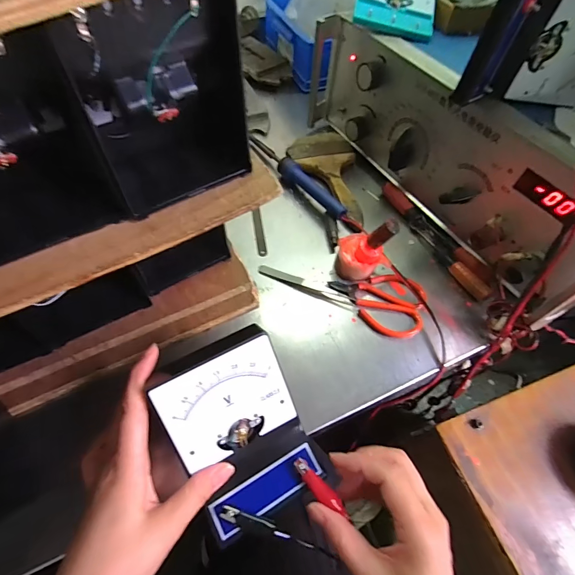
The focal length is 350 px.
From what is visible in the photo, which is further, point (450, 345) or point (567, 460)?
point (567, 460)

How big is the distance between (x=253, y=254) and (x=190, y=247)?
0.279ft

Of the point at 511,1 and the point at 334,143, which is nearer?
the point at 511,1

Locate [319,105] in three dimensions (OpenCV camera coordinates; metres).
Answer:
(0.052, -0.292, 0.555)

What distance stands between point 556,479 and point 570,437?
0.054 m

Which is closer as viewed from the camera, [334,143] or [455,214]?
[455,214]

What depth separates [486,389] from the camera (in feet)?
3.971

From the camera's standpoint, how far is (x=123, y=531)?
0.210 meters

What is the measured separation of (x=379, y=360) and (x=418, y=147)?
0.269 meters

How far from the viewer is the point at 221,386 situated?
25.8 cm

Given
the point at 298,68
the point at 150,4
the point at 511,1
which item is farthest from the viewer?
the point at 298,68

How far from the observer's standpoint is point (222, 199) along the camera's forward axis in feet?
0.853

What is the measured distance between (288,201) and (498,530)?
458 mm

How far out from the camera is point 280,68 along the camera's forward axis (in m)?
0.628

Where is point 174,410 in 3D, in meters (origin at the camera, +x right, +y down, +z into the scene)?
(-0.080, 0.087, 0.245)

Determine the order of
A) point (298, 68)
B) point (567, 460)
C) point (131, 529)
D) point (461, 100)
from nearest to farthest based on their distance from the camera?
point (131, 529) → point (461, 100) → point (567, 460) → point (298, 68)

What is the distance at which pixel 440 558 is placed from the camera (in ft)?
0.765

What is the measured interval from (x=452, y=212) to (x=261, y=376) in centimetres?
32.6

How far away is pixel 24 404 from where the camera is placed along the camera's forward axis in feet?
1.011

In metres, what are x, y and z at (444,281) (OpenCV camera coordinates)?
(0.193, -0.007, 0.425)

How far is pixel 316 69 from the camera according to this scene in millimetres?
484

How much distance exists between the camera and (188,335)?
353 millimetres

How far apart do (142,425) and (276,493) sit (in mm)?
118
